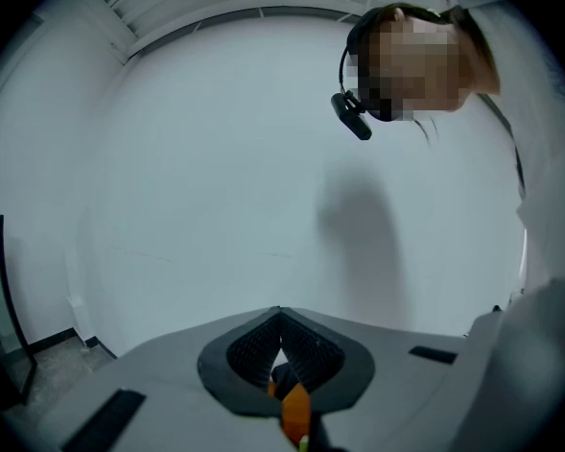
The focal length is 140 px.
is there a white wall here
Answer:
yep
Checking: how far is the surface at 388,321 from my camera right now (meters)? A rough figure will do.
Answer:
It's 0.39 metres away.
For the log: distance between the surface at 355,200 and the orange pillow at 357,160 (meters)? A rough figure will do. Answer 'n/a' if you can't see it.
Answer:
n/a
